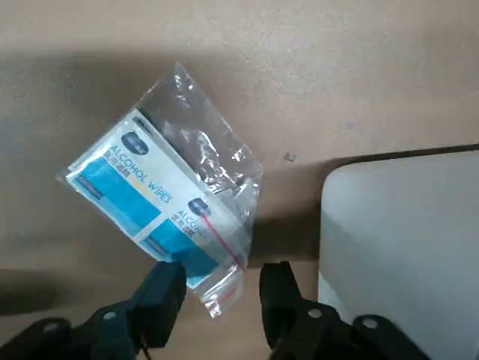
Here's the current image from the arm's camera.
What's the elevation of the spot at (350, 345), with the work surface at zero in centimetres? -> 9.6cm.
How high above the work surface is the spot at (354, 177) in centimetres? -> 2.1cm.
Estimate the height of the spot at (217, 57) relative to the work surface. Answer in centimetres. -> 0.0cm.
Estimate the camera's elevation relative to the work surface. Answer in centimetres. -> 15.6cm.
